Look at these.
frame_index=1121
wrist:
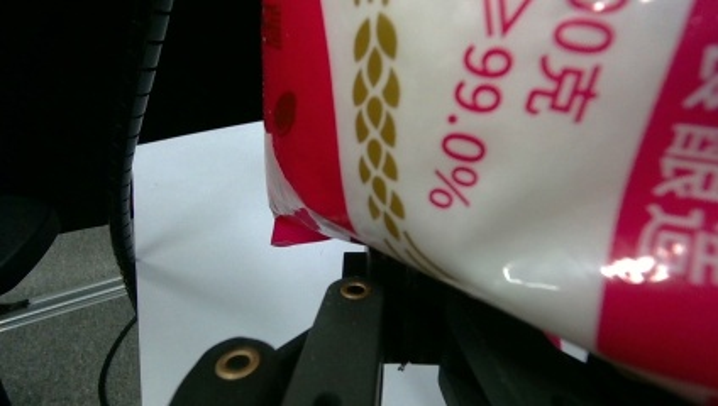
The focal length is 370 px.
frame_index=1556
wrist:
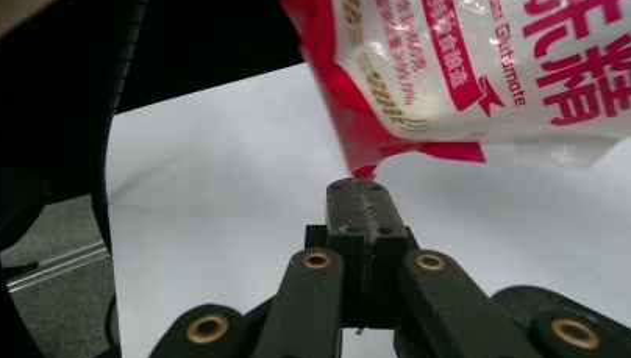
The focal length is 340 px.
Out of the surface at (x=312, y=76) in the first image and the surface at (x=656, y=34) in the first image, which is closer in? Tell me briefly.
the surface at (x=656, y=34) in the first image
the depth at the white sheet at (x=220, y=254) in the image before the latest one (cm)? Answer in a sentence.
It's roughly 24.7 cm from the lens.
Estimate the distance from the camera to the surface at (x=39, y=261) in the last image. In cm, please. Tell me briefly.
Approximately 112.1 cm.
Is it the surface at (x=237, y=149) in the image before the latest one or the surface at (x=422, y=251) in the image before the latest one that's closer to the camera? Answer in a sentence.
It looks like the surface at (x=422, y=251) in the image before the latest one is nearer.
